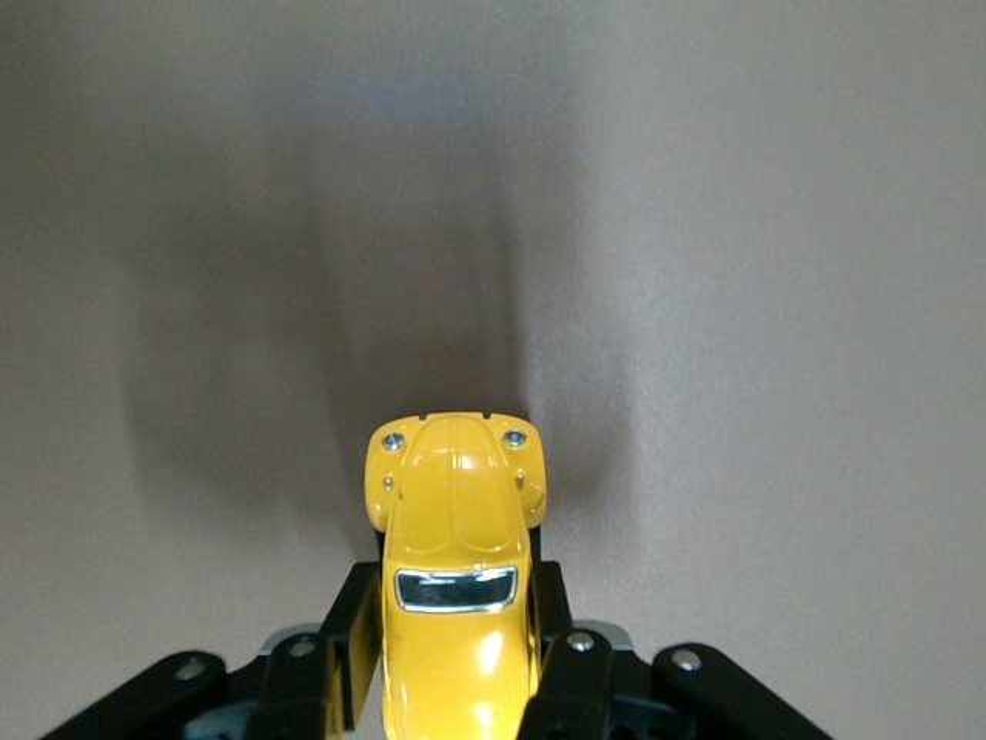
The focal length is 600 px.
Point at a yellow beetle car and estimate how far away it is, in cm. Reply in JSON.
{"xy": [456, 486], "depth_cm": 13.2}
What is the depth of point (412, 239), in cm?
15.8
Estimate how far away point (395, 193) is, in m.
0.156
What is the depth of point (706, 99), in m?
0.152
